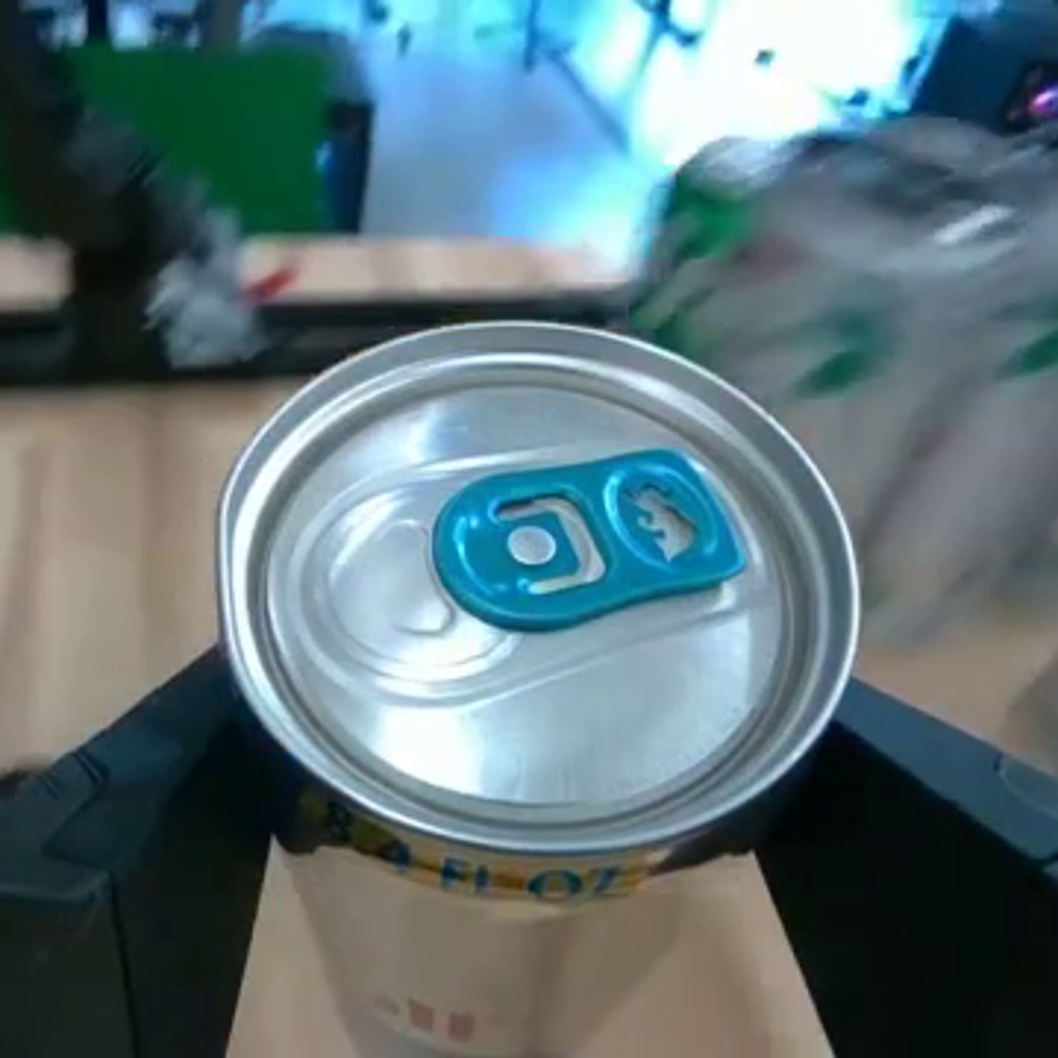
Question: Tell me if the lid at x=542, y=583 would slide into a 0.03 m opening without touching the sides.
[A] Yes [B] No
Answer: B

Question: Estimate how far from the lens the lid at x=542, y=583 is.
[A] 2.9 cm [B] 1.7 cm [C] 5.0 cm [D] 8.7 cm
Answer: D

